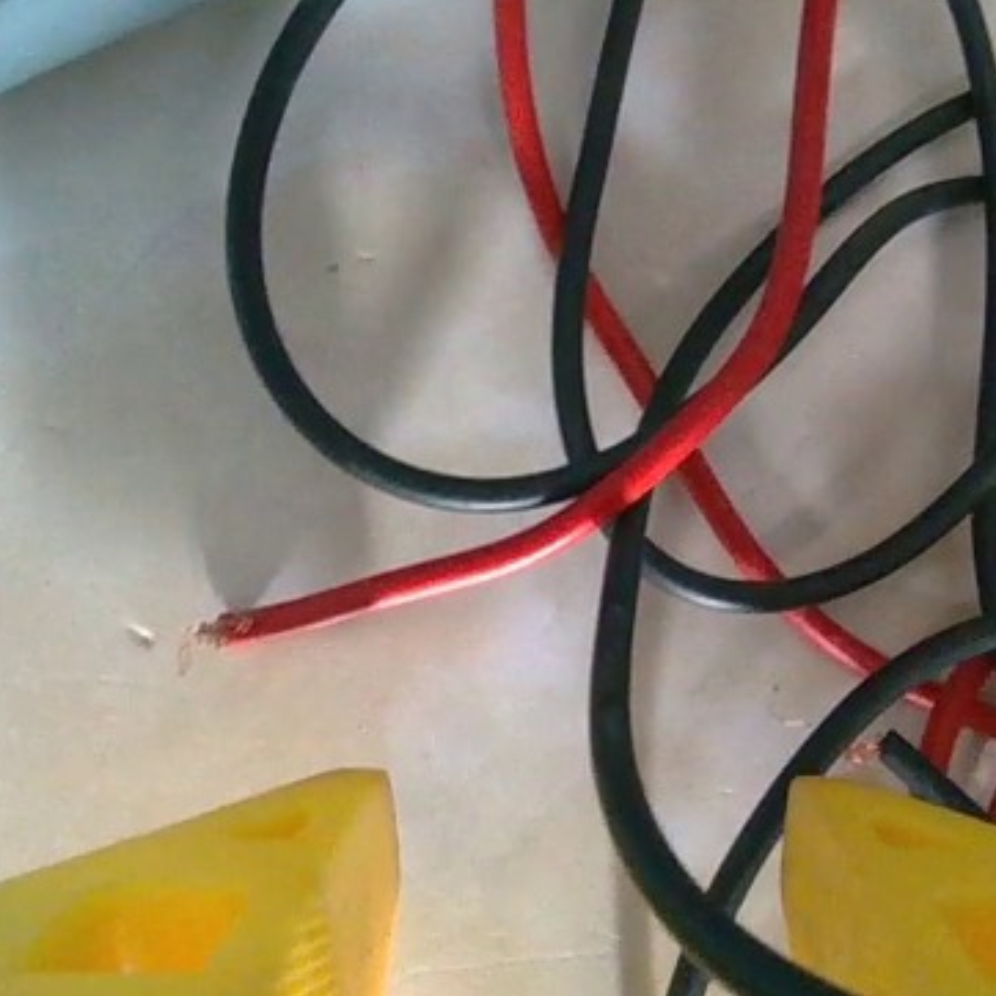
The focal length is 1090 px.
Q: how far the blue basket at pixel [81, 42] from gripper fingers
a: 8 cm b: 33 cm c: 17 cm d: 66 cm
A: a
